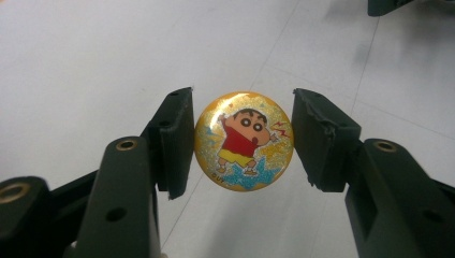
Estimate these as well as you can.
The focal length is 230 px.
The range from the camera to the round badge is 89 mm.
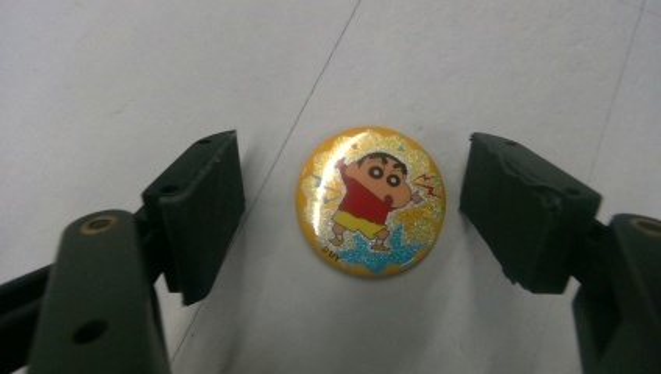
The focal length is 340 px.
The range from the camera to the round badge is 99 mm.
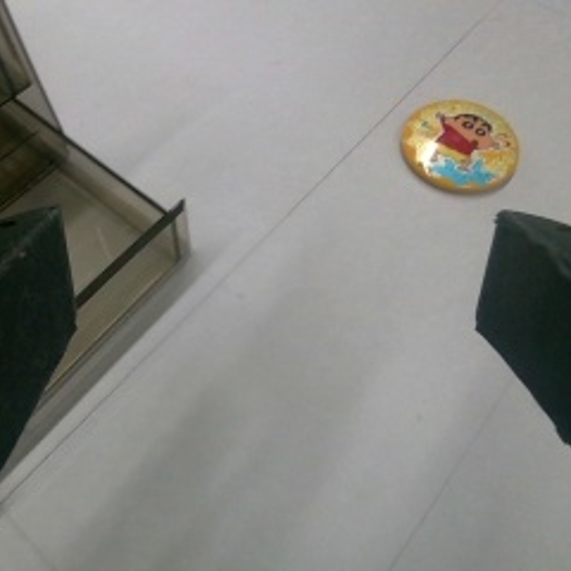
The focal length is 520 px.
The range from the camera to the round badge is 199 mm.
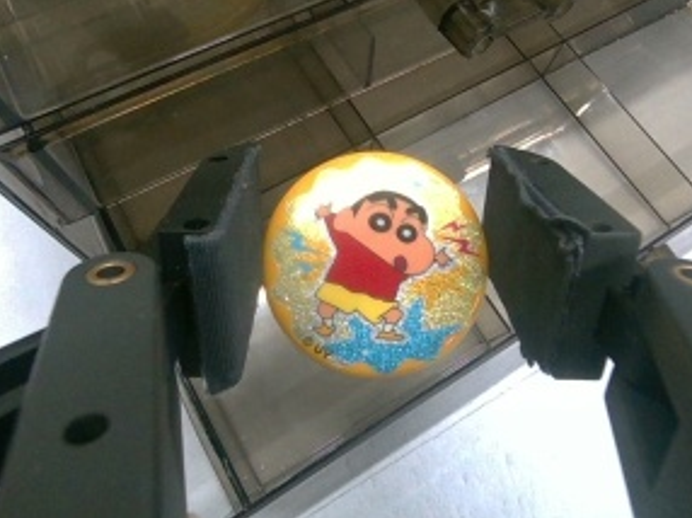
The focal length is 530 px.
The range from the camera to the round badge is 90 mm.
